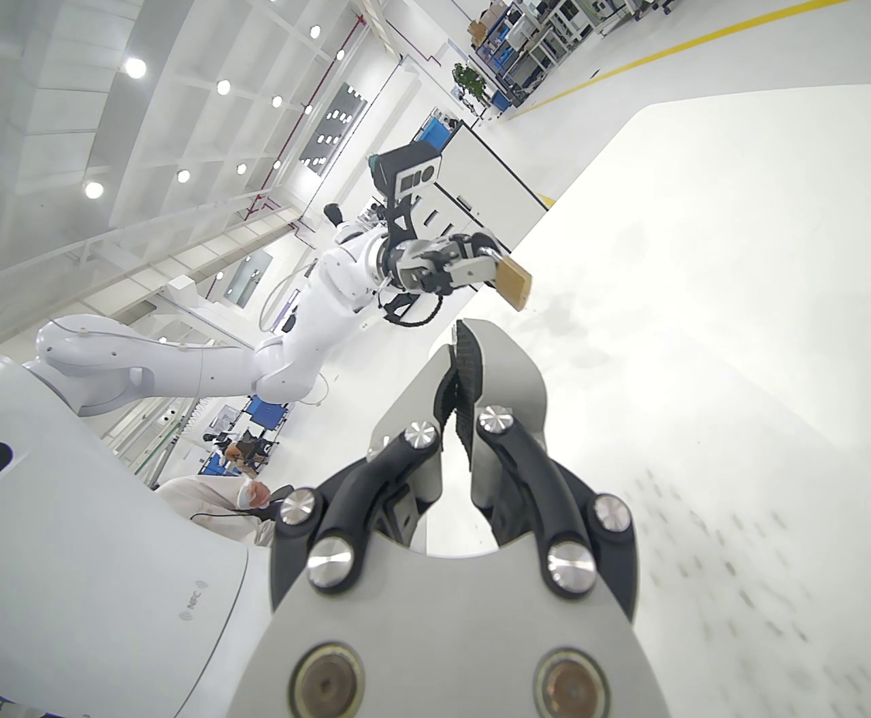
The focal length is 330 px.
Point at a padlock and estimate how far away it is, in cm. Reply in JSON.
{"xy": [516, 281], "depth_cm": 28.7}
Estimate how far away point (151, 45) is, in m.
2.509
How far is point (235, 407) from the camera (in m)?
4.348
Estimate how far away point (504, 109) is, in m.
5.576
